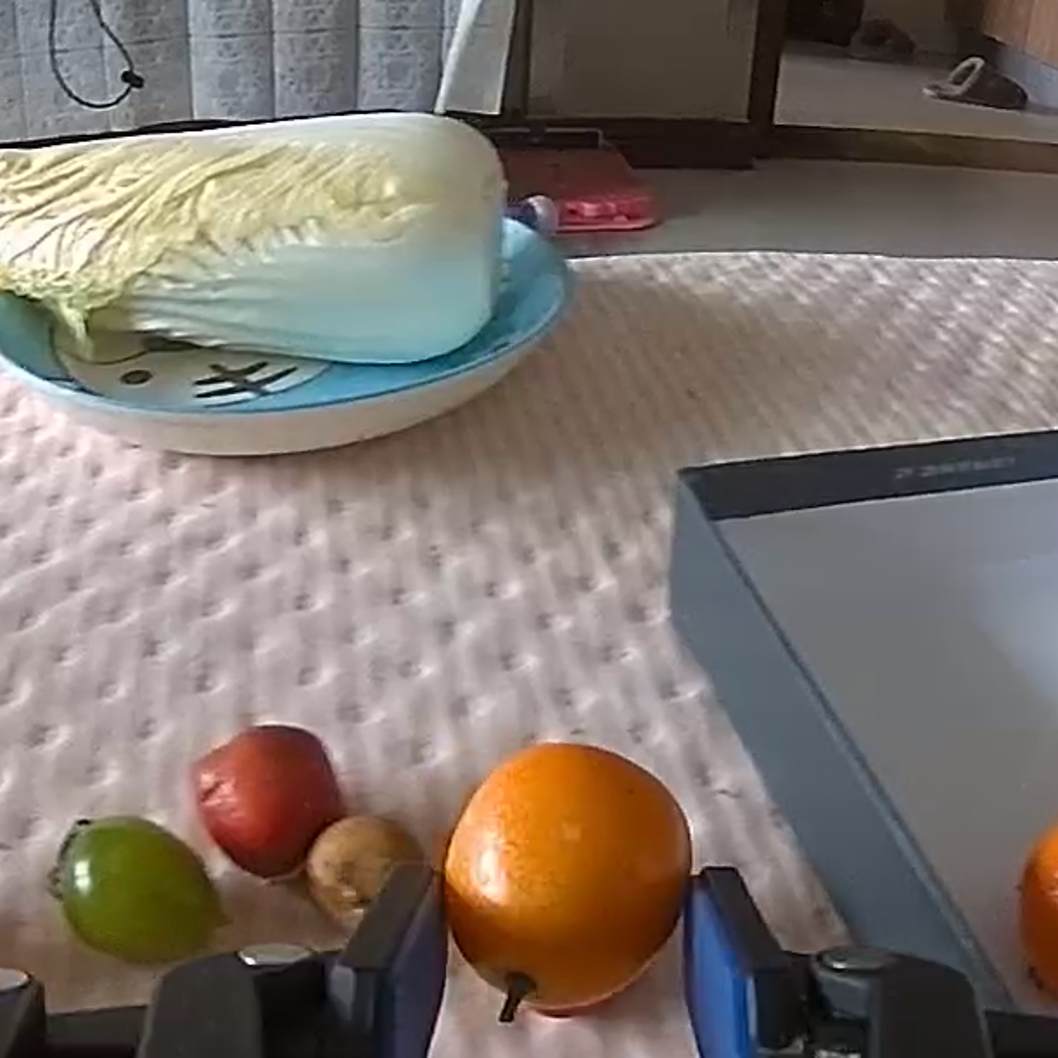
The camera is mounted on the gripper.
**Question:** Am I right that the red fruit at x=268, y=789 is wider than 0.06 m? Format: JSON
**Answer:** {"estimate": false}

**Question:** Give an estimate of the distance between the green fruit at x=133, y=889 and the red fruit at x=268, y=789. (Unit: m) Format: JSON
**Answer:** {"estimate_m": 0.033}

